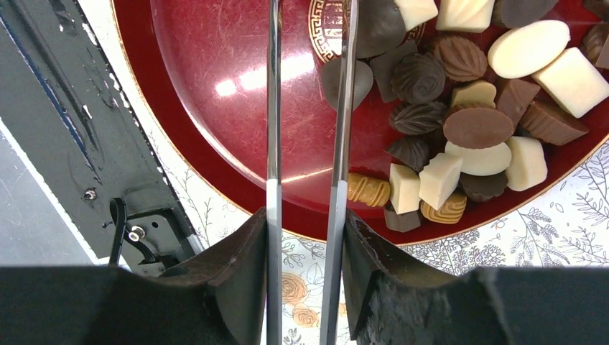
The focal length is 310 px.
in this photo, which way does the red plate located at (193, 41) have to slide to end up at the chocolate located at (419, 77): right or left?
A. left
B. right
B
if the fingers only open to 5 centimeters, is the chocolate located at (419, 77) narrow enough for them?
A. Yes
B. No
A
